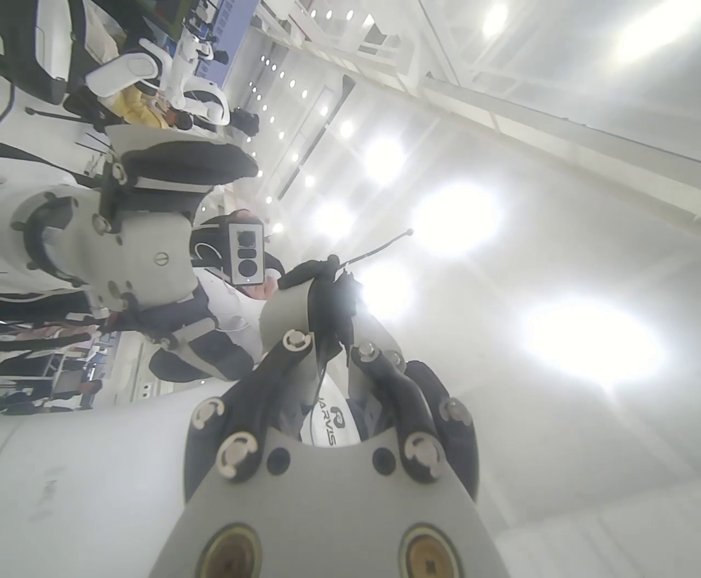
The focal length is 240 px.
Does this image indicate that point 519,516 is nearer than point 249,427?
No

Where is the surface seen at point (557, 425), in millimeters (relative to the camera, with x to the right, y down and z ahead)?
(1671, 1047, 1853)

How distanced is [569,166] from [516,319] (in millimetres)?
1445

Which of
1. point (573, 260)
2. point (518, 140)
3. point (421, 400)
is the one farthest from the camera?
point (518, 140)

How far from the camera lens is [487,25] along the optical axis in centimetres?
268.2

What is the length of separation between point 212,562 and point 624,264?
2.887 metres

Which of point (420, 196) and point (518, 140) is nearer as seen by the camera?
point (518, 140)

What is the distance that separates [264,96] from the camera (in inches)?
270.71

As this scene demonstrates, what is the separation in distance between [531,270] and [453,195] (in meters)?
1.151

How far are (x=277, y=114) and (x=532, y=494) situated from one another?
27.520ft

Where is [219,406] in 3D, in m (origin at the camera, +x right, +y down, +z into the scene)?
(-0.035, 0.035, 0.072)

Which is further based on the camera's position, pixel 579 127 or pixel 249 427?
pixel 579 127

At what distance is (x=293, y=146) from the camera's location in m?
5.917

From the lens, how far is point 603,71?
213.7 centimetres

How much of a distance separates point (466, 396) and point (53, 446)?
2.813 meters

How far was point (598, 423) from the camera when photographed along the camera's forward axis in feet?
5.536

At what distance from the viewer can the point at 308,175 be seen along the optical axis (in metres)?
5.521

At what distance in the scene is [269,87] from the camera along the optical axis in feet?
22.369

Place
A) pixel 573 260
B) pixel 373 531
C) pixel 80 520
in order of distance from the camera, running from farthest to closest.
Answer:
pixel 573 260
pixel 80 520
pixel 373 531

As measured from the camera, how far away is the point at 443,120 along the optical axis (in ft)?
10.902

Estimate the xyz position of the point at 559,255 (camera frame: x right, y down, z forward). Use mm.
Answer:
(1949, -278, 2136)

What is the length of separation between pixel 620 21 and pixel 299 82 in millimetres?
6144

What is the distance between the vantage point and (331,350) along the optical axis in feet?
0.420
